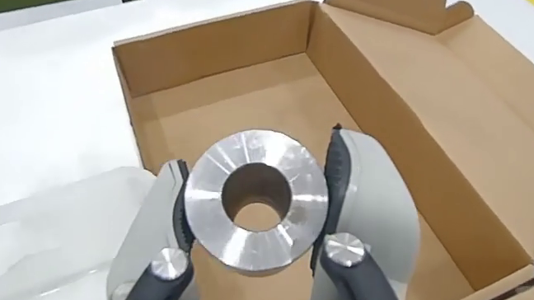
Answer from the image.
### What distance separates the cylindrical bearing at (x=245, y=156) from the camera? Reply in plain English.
Relative to the camera, the cylindrical bearing at (x=245, y=156) sits at a depth of 0.117 meters.

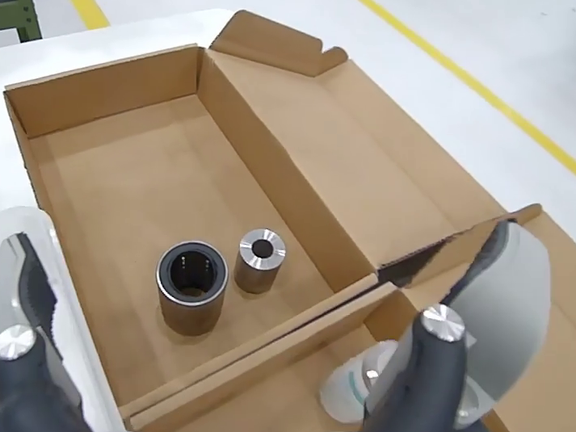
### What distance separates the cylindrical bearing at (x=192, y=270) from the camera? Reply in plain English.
Relative to the camera, the cylindrical bearing at (x=192, y=270) sits at a depth of 0.299 meters.

